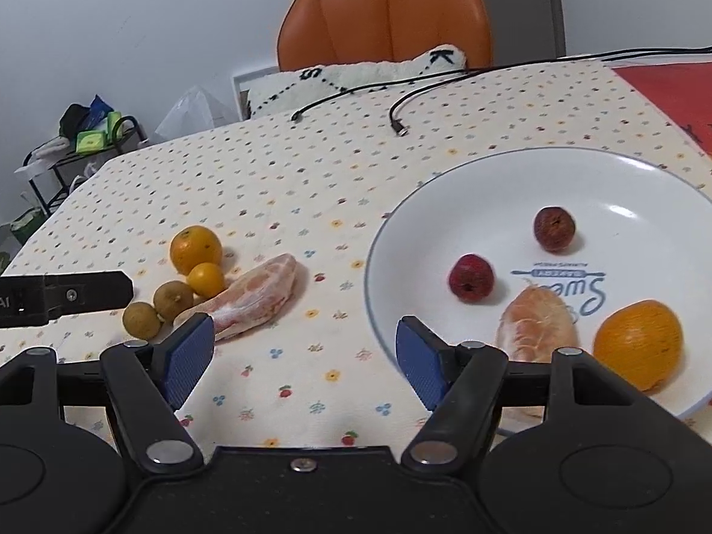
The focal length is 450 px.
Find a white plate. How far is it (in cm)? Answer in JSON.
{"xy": [652, 237], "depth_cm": 20.2}
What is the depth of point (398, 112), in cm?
48.1
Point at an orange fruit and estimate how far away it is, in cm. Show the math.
Location: (194, 245)
Edges: (170, 256), (220, 241)
Size in the image = √((220 - 170)² + (256 - 241)²) = 52 px
Real size ≈ 3.9 cm
Depth = focal length · real size / size in the image = 450 · 3.9 / 52 = 33.8 cm
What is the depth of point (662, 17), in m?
0.788
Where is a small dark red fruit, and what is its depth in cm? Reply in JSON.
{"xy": [472, 275], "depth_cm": 21.7}
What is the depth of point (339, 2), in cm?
90.7
